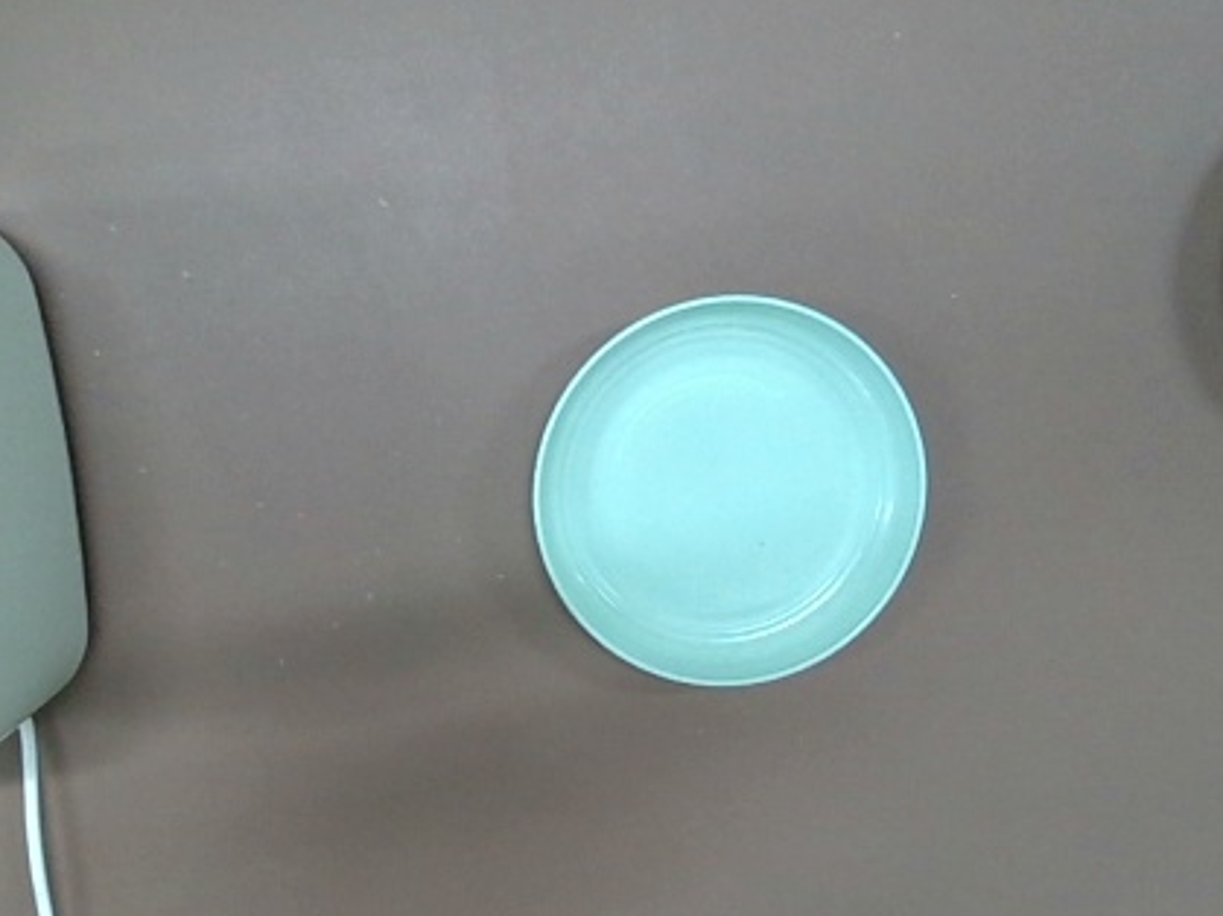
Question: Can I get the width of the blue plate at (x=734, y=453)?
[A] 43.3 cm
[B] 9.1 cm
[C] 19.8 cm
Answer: [C]

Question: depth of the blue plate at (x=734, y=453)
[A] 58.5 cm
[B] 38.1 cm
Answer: [A]

